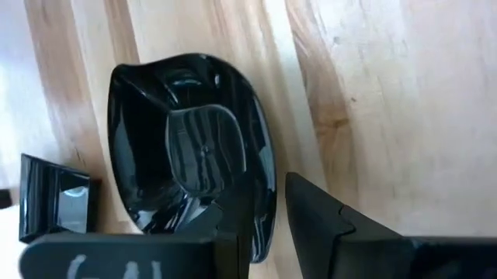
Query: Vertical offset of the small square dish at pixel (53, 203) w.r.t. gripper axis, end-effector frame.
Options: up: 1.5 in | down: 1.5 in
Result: down: 1.5 in
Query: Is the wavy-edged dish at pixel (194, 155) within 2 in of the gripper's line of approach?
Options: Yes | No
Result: Yes
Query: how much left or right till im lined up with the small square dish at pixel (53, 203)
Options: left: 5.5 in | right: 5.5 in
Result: left: 5.5 in
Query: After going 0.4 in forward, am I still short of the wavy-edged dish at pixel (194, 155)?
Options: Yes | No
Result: Yes
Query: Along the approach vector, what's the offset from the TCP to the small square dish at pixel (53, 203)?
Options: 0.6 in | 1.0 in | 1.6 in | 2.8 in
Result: 1.6 in
